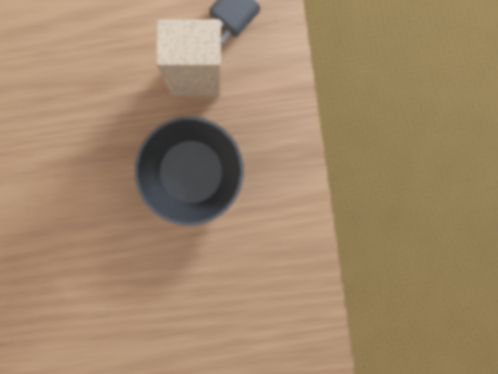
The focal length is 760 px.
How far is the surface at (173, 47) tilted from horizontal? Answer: ~0°
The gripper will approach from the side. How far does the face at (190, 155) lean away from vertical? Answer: ~90°
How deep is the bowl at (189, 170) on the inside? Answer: ~2.2 inches
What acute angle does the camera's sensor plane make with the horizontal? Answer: ~2°
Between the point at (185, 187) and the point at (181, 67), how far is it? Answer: ~8.9 inches
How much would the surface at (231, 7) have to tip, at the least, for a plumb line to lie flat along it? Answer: ~89°
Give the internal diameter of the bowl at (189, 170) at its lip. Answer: ~4.3 inches
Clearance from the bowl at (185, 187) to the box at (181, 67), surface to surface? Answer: ~1.2 inches
